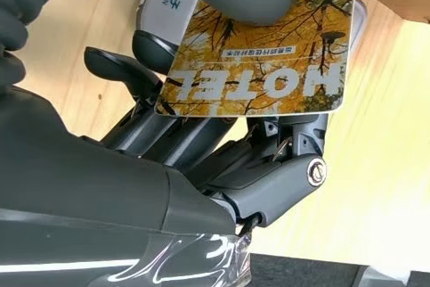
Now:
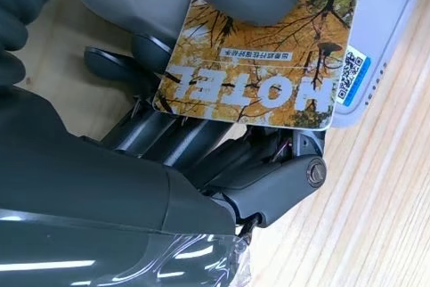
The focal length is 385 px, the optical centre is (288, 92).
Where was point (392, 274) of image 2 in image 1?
[344, 226]
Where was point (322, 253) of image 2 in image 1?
[297, 212]
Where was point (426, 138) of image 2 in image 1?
[367, 126]
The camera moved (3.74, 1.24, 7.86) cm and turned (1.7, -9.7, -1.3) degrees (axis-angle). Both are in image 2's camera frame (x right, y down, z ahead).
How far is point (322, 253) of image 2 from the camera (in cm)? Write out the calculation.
In image 1: (297, 212)
Lens distortion: small
Corrected for the turn = (297, 212) rotated by (-1.7, 9.7, 1.3) degrees = (361, 228)
Disparity in x = 361 − 322 = 39 px
Pixels from centre = 361 − 288 = 73 px
Depth = (focal length × move right − pixels from centre × move ahead) / disparity = (385 × 3.74 − 73 × 7.86) / 39 = (1439.9 − 573.78) / 39 = 866.12 / 39 = 22.2 cm
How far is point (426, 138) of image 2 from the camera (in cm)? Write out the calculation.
In image 1: (367, 126)
Lens distortion: small
Corrected for the turn = (367, 126) rotated by (-1.7, 9.7, 1.3) degrees = (437, 142)
Disparity in x = 437 − 426 = 11 px
Pixels from centre = 437 − 288 = 149 px
Depth = (focal length × move right − pixels from centre × move ahead) / disparity = (385 × 3.74 − 149 × 7.86) / 11 = (1439.9 − 1171.14) / 11 = 268.76 / 11 = 24.4 cm
